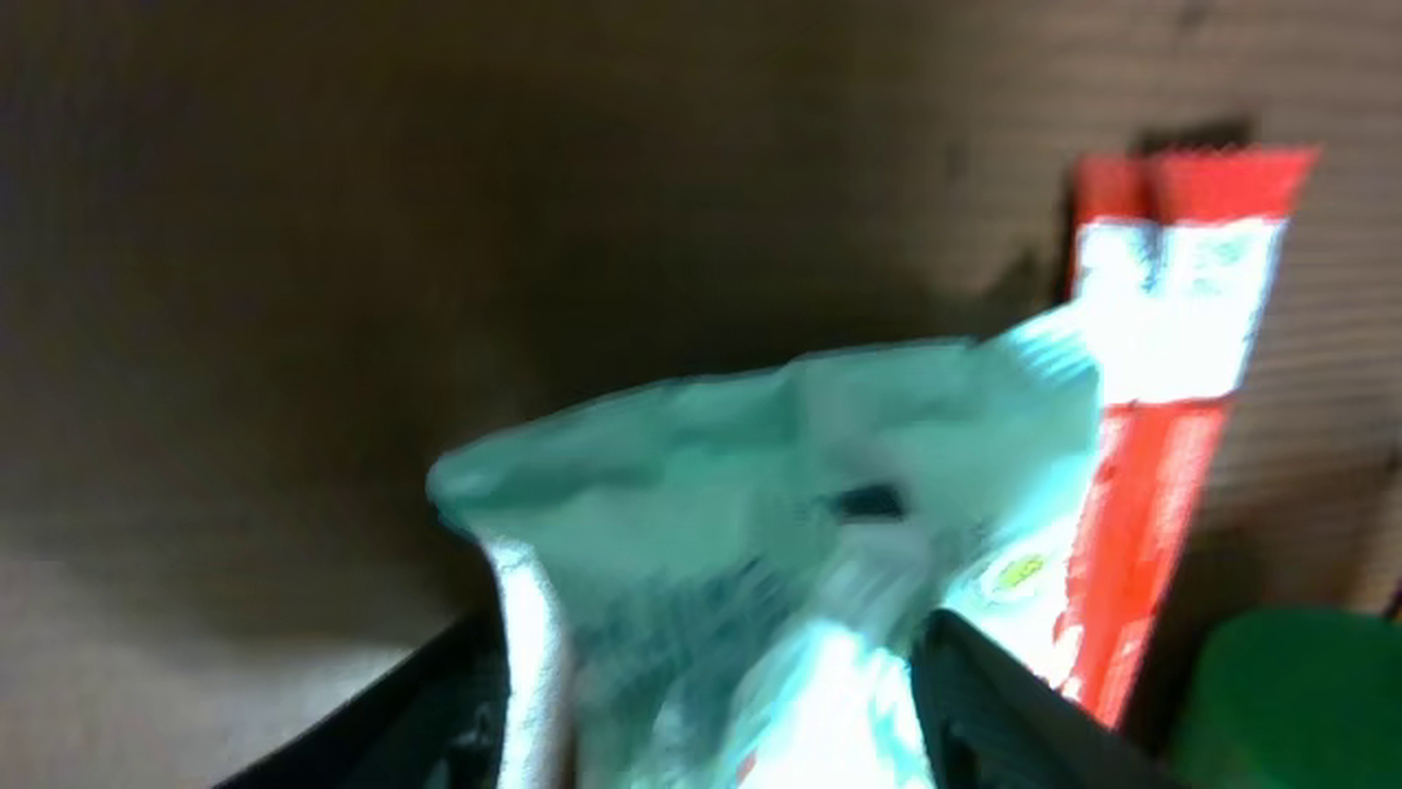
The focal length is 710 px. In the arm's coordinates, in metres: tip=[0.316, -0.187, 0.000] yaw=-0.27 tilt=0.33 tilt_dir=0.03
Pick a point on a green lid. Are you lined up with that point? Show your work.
Green lid: at (1293, 715)
Spot straight below the gripper: (699, 646)
Offset right in the picture ≈ 0.102 m
Offset up in the picture ≈ -0.027 m
Picture right, in the arm's axes = (cos(yaw), sin(yaw)) = (cos(-0.27), sin(-0.27)) = (0.964, -0.267)
Picture up, in the arm's axes = (-sin(yaw), cos(yaw)) = (0.267, 0.964)
Move = offset right × picture right + offset up × picture up = 0.102 × (0.964, -0.267) + (-0.027) × (0.267, 0.964) = (0.091, -0.053) m
New position = tip + move = (0.316, -0.187) + (0.091, -0.053) = (0.407, -0.240) m
Length of the move = √(0.091² + (-0.053)²) = 0.105 m
Lined up (within 0.02 m)? 0.105 ≥ 0.02, so no
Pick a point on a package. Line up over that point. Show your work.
Package: at (664, 489)
Spot straight below the gripper: (699, 646)
Offset right in the picture ≈ -0.005 m
Offset up in the picture ≈ 0.027 m
Picture right, in the arm's axes = (cos(yaw), sin(yaw)) = (cos(-0.27), sin(-0.27)) = (0.964, -0.267)
Picture up, in the arm's axes = (-sin(yaw), cos(yaw)) = (0.267, 0.964)
Move = offset right × picture right + offset up × picture up = -0.005 × (0.964, -0.267) + 0.027 × (0.267, 0.964) = (0.002, 0.027) m
New position = tip + move = (0.316, -0.187) + (0.002, 0.027) = (0.318, -0.160) m
Length of the move = √(0.002² + 0.027²) = 0.027 m
Lined up already (within 0.02 m)? 0.027 ≥ 0.02, so no
